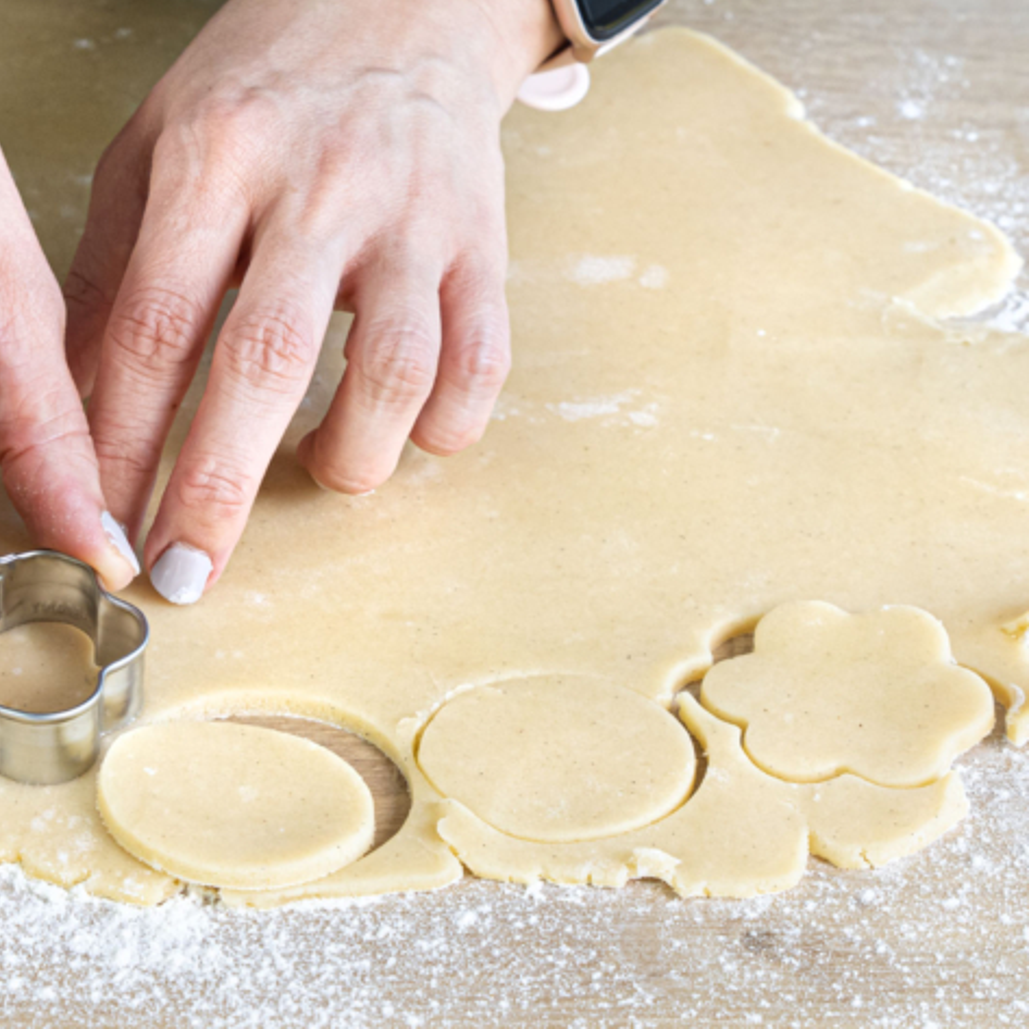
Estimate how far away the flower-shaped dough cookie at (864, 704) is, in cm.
70.7
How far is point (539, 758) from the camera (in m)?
0.698
